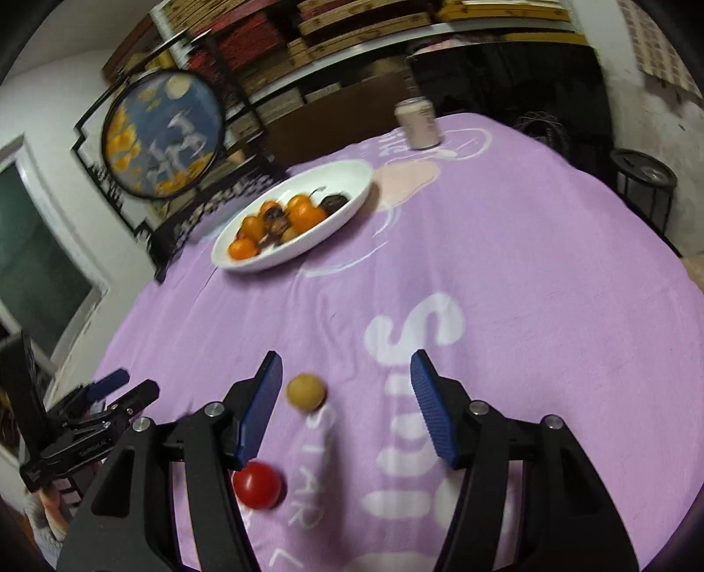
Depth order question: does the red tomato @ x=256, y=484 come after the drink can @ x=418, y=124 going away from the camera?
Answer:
no
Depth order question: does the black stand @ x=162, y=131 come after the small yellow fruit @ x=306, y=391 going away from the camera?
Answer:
yes
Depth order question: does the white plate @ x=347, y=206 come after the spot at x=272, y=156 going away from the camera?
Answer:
no
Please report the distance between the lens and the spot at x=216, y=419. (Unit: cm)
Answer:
Looks like 6.8 centimetres.
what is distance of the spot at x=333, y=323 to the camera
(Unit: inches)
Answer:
It's about 8.4 inches away.
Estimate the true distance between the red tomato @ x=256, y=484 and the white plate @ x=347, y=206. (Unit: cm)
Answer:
It's about 25.6 centimetres.
